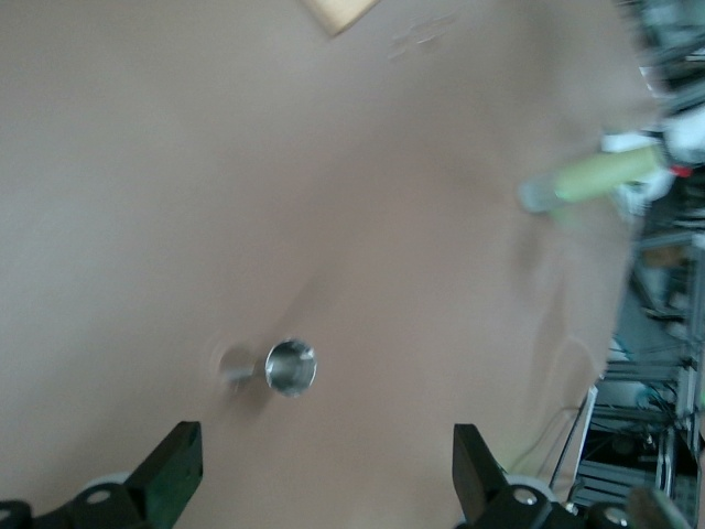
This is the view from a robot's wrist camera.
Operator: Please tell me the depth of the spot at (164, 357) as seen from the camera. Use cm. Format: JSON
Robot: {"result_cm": 40.3}
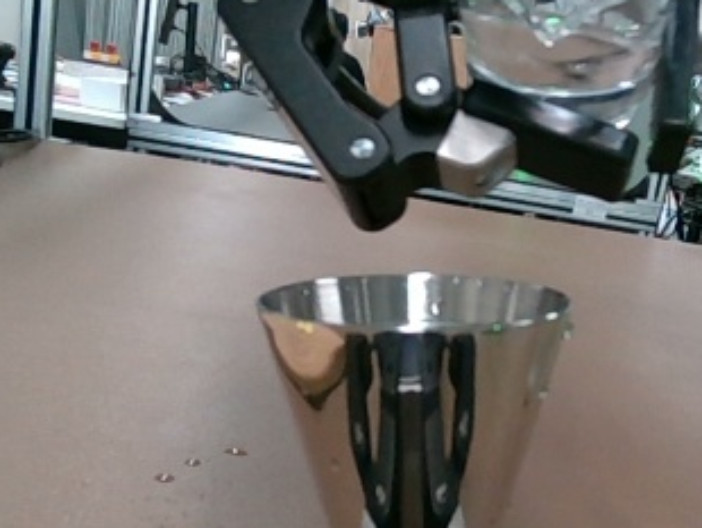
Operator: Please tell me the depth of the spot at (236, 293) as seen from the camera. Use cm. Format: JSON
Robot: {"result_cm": 68.7}
